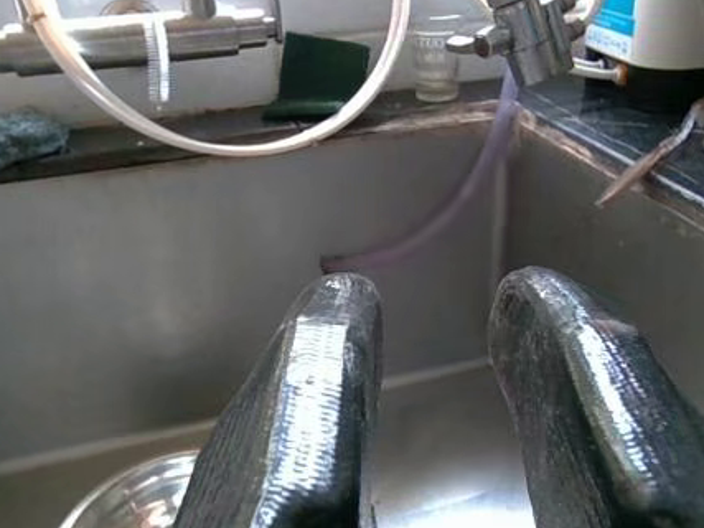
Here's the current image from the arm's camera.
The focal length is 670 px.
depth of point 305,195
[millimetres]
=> 468 millimetres
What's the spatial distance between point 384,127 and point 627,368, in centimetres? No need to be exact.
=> 40 centimetres
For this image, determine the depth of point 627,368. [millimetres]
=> 67 millimetres
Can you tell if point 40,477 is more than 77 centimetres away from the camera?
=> No
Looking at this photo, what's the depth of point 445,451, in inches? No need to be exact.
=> 19 inches
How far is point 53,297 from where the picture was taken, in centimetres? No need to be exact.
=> 46 centimetres
